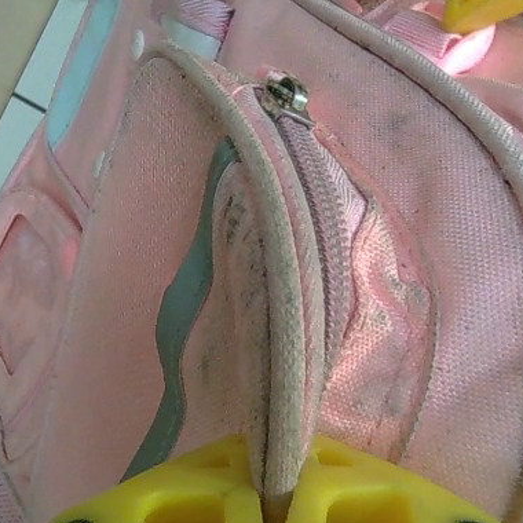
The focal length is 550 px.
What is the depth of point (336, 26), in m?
0.149
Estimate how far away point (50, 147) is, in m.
0.298
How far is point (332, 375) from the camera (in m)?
0.091
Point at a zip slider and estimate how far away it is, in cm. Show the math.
Position in the image: (285, 95)
Endpoints: (261, 92), (308, 102)
Size in the image = √((308 − 261)² + (102 − 92)²) = 48 px
Physical size ≈ 1.0 cm
Distance = focal length × physical size / size in the image = 550 × 1.0 / 48 = 11.5 cm
